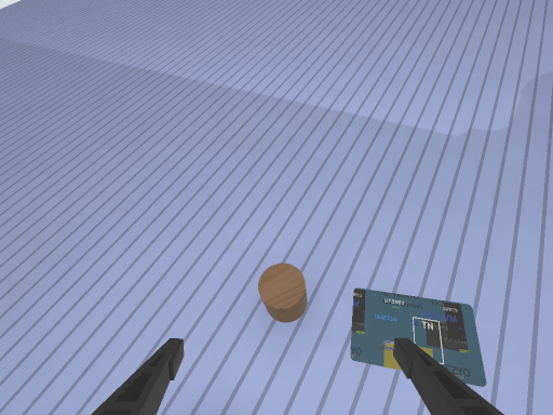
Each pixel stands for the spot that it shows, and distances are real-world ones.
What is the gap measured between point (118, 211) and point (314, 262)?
0.739 feet

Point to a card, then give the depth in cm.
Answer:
[420, 324], 21.2 cm

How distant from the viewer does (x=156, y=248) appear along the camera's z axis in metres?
0.28

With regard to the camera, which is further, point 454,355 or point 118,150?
point 118,150

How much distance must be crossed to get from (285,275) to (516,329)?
0.17 m

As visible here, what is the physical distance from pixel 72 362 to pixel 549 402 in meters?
0.33

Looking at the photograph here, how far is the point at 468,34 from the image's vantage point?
0.46 metres

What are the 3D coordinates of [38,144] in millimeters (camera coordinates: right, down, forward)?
(-350, -93, 422)

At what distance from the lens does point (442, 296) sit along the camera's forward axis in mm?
222

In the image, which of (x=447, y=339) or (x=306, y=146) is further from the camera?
(x=306, y=146)

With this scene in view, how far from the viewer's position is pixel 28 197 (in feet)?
1.16

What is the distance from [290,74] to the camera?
0.45 metres

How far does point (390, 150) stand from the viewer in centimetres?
32.4

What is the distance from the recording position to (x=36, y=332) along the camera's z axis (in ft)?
0.81

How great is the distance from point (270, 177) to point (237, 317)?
0.15 m

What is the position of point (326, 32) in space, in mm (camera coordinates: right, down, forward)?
(92, -319, 525)

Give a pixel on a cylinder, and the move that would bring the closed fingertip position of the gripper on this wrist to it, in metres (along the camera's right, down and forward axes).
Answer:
[283, 292], offset (-0.001, -0.003, 0.074)

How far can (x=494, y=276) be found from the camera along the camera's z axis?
227 mm
